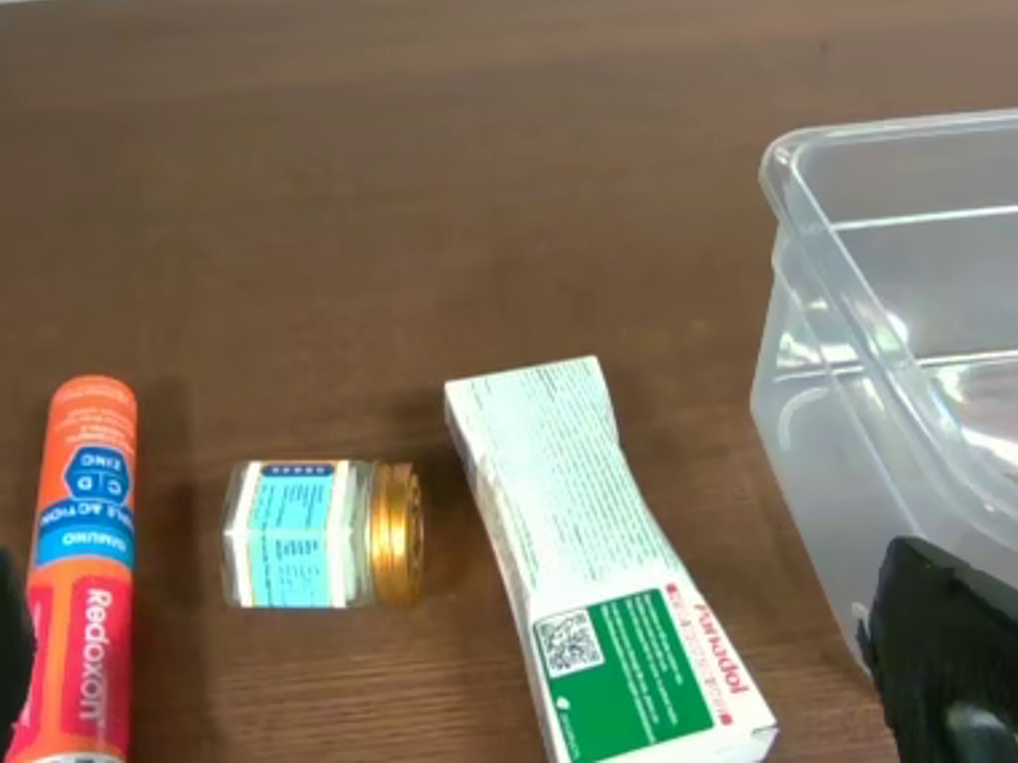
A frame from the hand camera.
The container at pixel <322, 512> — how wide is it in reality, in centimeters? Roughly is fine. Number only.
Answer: 5
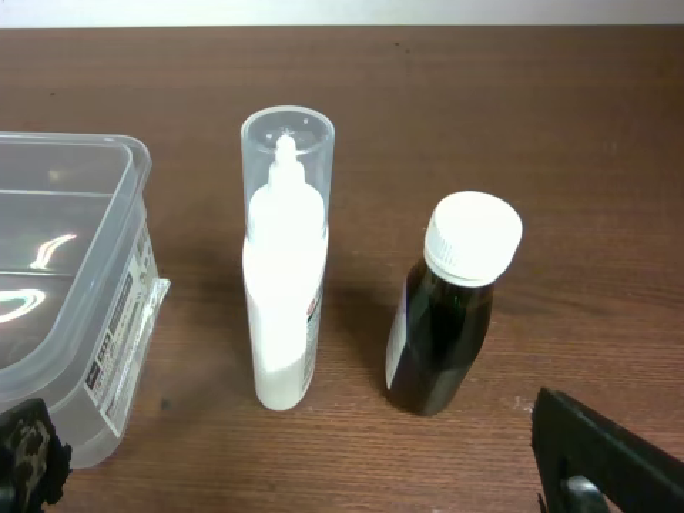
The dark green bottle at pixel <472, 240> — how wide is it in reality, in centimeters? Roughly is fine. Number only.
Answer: 3
